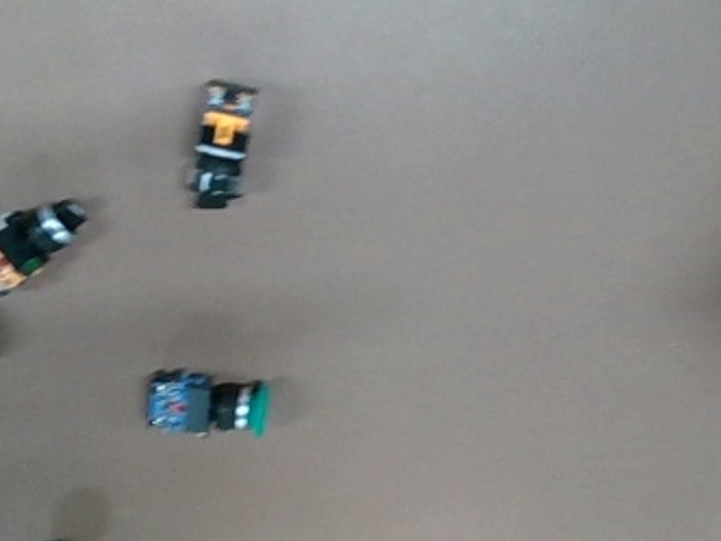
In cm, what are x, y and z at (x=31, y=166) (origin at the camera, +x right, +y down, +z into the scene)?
(-20.6, -6.5, 53.3)

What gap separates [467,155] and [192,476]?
0.297 metres

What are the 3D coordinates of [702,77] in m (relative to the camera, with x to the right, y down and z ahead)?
(0.219, -0.123, 0.548)

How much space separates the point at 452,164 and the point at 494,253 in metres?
0.067

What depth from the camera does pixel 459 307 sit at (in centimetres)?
57.8

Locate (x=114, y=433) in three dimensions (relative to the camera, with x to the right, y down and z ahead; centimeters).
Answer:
(-17.3, 11.5, 58.4)

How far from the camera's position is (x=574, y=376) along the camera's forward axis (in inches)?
23.50

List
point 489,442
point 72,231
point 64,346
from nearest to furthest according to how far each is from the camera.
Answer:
point 72,231, point 64,346, point 489,442

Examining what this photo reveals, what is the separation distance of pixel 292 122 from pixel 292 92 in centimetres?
1.8

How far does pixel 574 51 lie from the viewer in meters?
0.539

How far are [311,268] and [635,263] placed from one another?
0.221 meters

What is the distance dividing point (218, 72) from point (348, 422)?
0.824 ft

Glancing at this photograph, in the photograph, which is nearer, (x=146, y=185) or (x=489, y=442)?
(x=146, y=185)

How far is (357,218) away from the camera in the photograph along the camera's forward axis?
55.6 centimetres

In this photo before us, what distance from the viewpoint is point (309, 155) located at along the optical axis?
54.4 cm

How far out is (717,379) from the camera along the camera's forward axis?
0.605 meters

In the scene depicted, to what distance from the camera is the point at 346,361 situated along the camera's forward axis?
0.582 m

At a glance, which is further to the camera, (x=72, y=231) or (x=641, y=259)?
(x=641, y=259)

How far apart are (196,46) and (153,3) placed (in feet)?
0.113

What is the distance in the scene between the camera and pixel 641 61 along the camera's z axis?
0.543m

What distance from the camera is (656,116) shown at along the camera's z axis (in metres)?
0.553

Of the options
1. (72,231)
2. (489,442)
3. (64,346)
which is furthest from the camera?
(489,442)

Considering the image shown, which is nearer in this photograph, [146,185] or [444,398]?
[146,185]
